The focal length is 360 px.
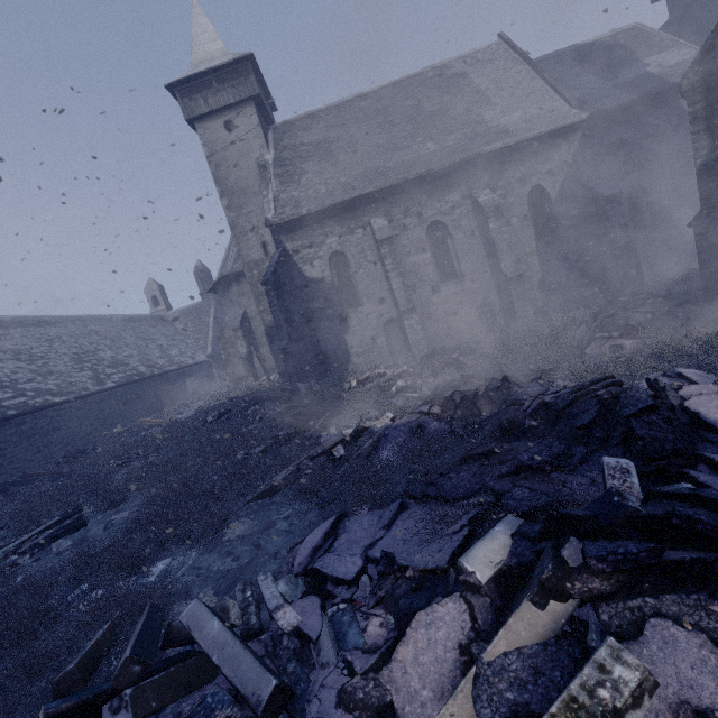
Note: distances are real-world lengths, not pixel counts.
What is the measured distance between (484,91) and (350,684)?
20712mm

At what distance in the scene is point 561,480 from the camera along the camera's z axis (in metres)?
3.31

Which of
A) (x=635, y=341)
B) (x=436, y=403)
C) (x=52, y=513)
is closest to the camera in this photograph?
(x=436, y=403)

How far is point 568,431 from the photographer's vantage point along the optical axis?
3900 millimetres

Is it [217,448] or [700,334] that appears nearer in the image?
[700,334]

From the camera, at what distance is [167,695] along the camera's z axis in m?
2.34

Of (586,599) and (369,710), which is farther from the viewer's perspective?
(369,710)

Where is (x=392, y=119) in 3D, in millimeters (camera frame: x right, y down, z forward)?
(1550, -11217, 16812)

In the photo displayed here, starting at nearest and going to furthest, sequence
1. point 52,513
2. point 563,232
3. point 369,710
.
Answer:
point 369,710 < point 52,513 < point 563,232

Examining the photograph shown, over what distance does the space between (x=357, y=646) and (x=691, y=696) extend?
78.7 inches

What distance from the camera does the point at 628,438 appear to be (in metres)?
3.38

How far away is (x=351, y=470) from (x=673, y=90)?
20030mm

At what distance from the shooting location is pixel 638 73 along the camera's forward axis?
594 inches

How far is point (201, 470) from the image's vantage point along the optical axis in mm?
7645

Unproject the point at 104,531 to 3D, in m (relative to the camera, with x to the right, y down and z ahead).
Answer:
(-4.73, 3.20, 6.68)

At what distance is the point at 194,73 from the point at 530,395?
20478 millimetres

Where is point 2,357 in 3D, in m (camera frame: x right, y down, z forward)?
(-18.42, -0.09, 18.56)

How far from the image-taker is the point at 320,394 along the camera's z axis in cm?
1143

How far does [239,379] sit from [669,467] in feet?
80.9

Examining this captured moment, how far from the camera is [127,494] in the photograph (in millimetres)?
7809

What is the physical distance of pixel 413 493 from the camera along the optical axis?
4250mm

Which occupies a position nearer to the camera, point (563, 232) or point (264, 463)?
point (264, 463)

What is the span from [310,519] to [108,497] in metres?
5.74
